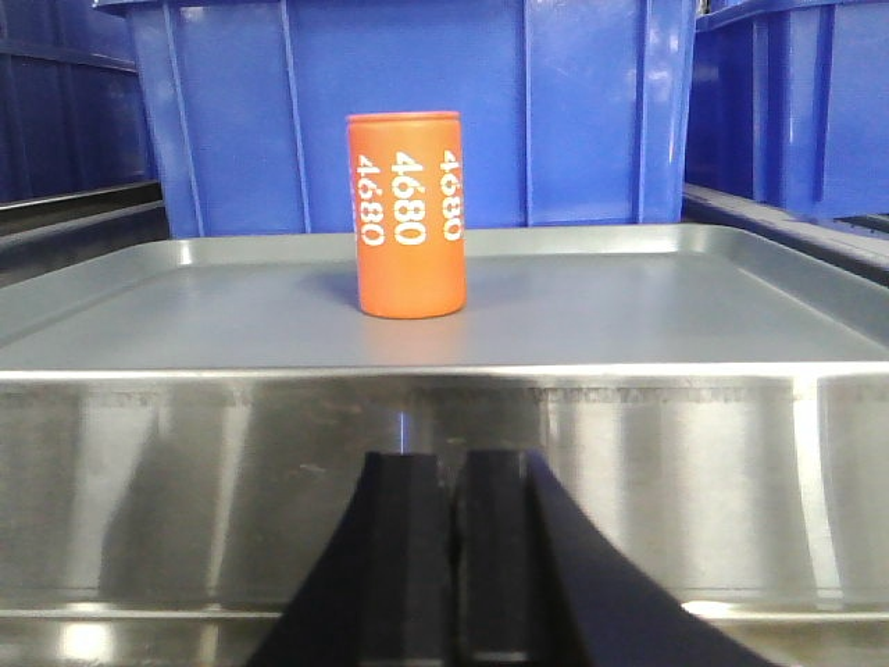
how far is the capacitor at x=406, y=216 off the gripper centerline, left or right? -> left: 1.3 centimeters
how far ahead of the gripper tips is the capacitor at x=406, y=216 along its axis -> 16.1 centimeters
